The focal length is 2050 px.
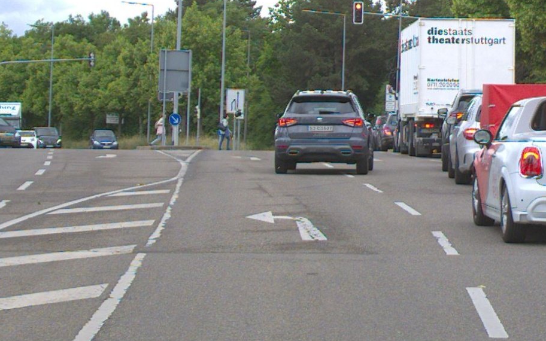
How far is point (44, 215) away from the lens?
22744 mm

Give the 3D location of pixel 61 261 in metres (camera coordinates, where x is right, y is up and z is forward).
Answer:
(-1.73, -0.74, 16.96)

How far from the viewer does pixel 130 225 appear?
20.9 meters

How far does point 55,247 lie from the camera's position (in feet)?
59.7

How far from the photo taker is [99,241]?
19096 mm

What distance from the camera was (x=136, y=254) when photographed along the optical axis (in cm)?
1766

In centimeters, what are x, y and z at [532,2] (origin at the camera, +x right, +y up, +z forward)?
(841, 540, 6616)

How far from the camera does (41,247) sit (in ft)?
59.8

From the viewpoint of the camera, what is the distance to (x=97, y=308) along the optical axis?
44.0 feet

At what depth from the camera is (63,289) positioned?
47.7ft

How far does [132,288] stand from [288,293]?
1133 millimetres

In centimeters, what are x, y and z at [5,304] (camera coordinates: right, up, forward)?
(-175, -87, 1358)

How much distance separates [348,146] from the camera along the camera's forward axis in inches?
1438

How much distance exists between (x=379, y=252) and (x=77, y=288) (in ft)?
13.7
